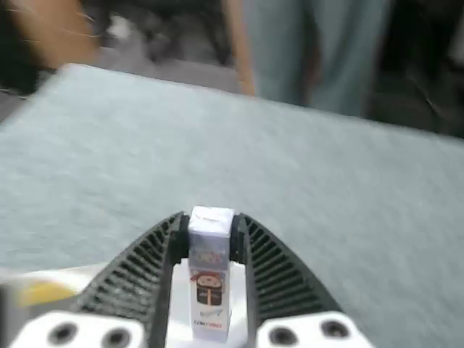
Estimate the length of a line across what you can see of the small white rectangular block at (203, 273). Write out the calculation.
True span ≈ 1.7 cm
Opposite edges: (188, 273), (229, 275)
Apparent span = √((229 - 188)² + (275 - 273)²) = 41 px
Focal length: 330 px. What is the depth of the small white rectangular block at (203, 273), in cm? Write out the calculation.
Distance from the camera = focal length · true span / apparent span = 330 · 1.7 / 41 = 13.7 cm
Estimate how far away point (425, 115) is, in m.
1.32
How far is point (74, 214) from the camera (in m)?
0.48
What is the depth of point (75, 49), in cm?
180.1
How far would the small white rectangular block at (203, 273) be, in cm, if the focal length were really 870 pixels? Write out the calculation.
Distance from the camera = focal length · true span / apparent span = 870 · 1.7 / 41 = 36.1 cm
